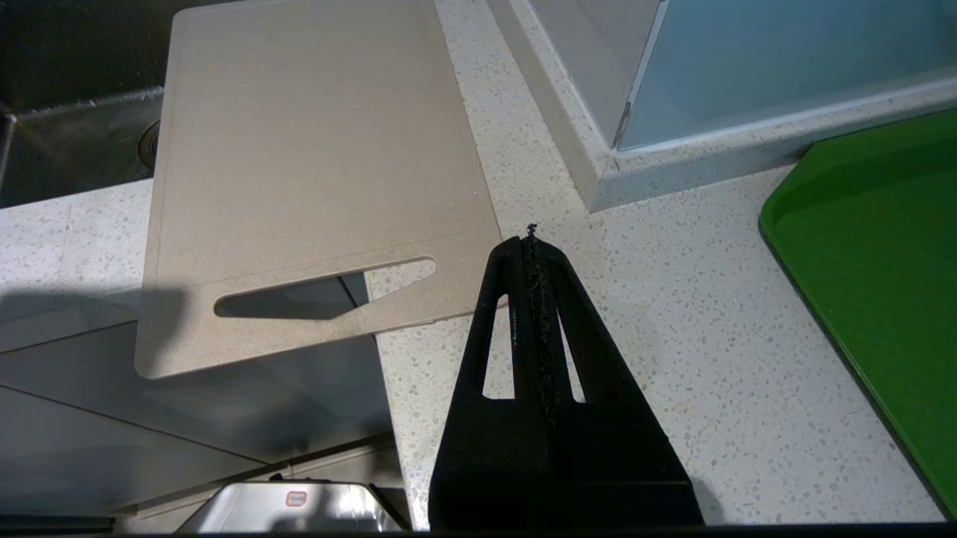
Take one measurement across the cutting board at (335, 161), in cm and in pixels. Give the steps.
Real span: about 24.2 cm
Edge pixels: (153, 197), (471, 135)
Span in pixels = sqrt((471 - 153)^2 + (197 - 135)^2) = 324 px
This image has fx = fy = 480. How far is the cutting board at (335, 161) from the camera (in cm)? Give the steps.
Depth = focal length * real span / span in pixels = 480 * 24.2 / 324 = 35.9 cm
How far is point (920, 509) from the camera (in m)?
0.243
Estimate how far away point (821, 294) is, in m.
0.301
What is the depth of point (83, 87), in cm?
61.2
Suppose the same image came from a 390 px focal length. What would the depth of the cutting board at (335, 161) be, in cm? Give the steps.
Depth = focal length * real span / span in pixels = 390 * 24.2 / 324 = 29.1 cm
